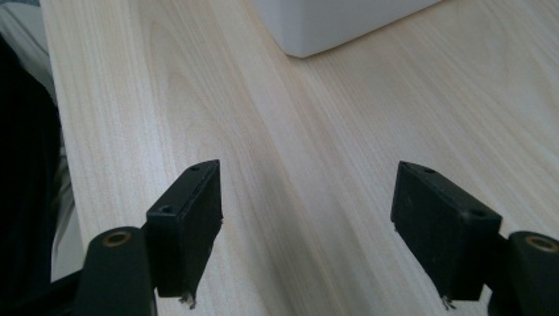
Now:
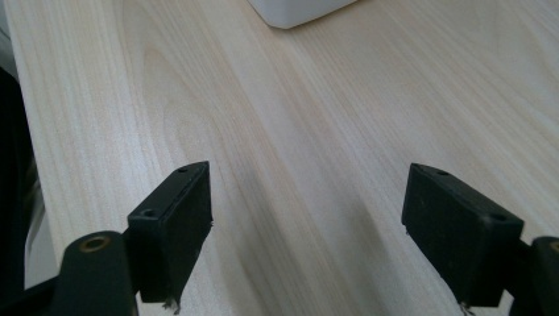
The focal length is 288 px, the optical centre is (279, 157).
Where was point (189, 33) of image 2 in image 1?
[211, 58]
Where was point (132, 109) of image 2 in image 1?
[157, 130]
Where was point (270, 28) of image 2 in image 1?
[287, 56]
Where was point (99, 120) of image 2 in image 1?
[127, 139]
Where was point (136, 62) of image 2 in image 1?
[161, 85]
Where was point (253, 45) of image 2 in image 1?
[271, 72]
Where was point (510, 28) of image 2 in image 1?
[520, 62]
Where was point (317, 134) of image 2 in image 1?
[327, 161]
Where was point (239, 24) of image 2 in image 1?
[258, 51]
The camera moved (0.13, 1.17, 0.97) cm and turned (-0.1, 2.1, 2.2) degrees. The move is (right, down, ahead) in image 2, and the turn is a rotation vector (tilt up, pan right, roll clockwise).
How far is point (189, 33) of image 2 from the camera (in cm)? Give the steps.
In image 1: (211, 58)
Lens distortion: small
With the camera's turn undone = (211, 58) rotated by (0.1, -2.1, -2.2) degrees = (196, 59)
Shift in y = 59 − 33 = 26 px
Pixels from centre = 59 − 157 = -98 px
Depth = (focal length × move down − pixels from centre × move ahead) ÷ shift = (288 × 1.17 − (-98) × 0.97) ÷ 26 = (336.96 − (-95.06)) ÷ 26 = 432.02 ÷ 26 = 16.6 cm
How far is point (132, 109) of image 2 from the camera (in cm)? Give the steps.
In image 1: (157, 130)
Lens distortion: small
With the camera's turn undone = (157, 130) rotated by (0.1, -2.1, -2.2) degrees = (143, 134)
Shift in y = 134 − 109 = 25 px
Pixels from centre = 134 − 157 = -23 px
Depth = (focal length × move down − pixels from centre × move ahead) ÷ shift = (288 × 1.17 − (-23) × 0.97) ÷ 25 = (336.96 − (-22.31)) ÷ 25 = 359.27 ÷ 25 = 14.4 cm
